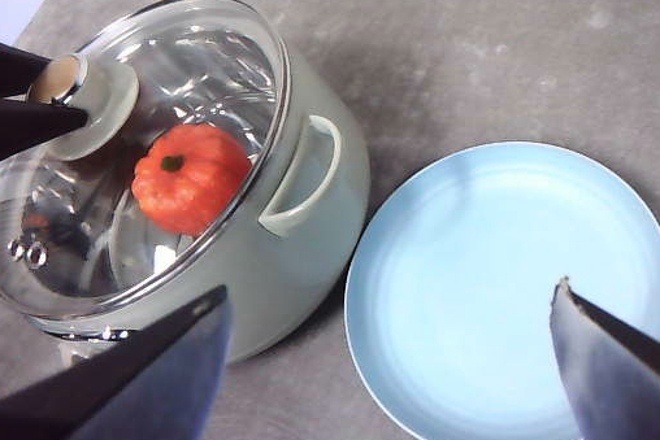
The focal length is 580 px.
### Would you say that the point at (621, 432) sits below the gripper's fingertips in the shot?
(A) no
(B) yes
(B)

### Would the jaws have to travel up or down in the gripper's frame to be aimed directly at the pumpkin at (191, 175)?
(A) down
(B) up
(A)

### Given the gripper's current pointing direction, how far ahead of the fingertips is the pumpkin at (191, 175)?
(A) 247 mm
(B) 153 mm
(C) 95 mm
(A)

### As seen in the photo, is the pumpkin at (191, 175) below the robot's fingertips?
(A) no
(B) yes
(A)

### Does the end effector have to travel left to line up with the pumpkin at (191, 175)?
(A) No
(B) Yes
(B)

